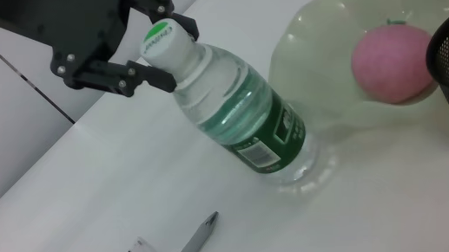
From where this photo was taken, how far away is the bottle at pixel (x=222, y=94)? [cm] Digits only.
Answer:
37.1
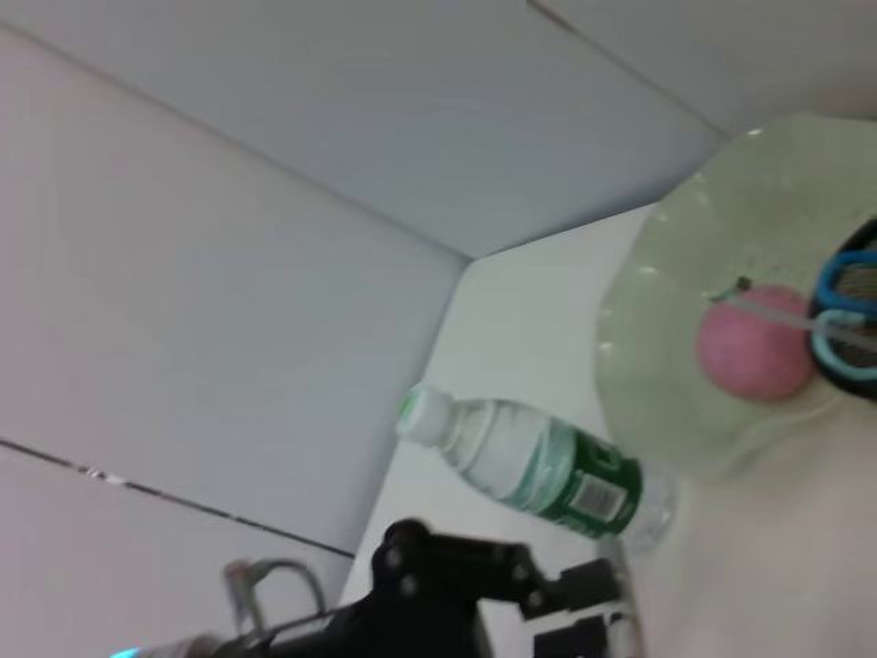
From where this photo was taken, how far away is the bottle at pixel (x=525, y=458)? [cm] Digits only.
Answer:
46.9
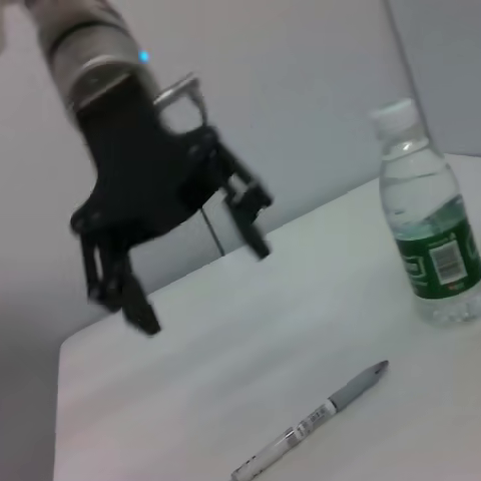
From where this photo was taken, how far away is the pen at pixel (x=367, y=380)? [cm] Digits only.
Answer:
44.4
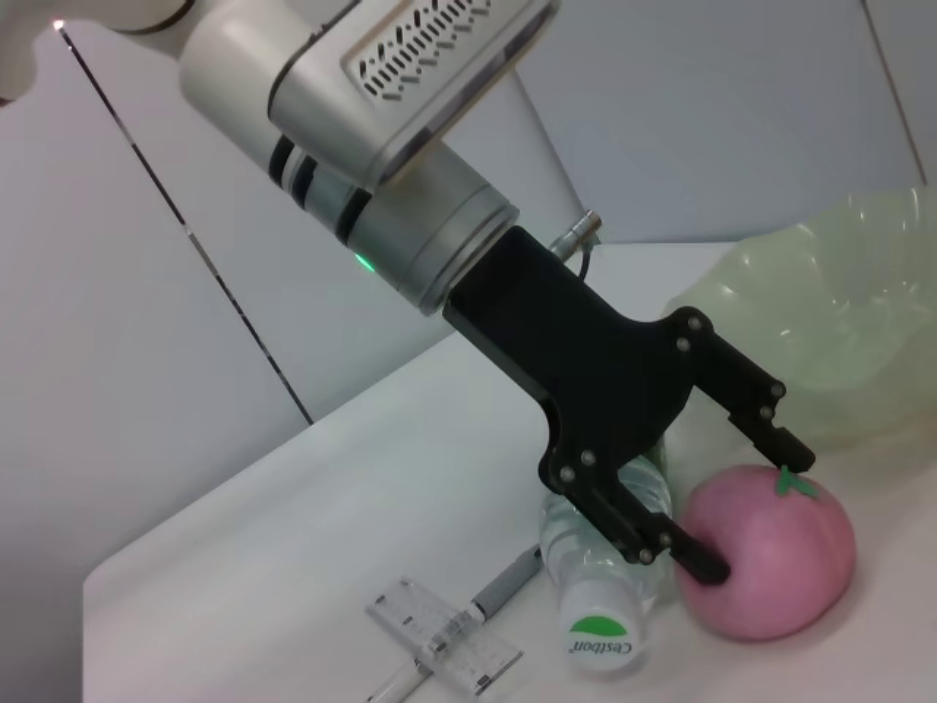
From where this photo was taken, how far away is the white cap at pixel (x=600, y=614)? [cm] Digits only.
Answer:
33.4
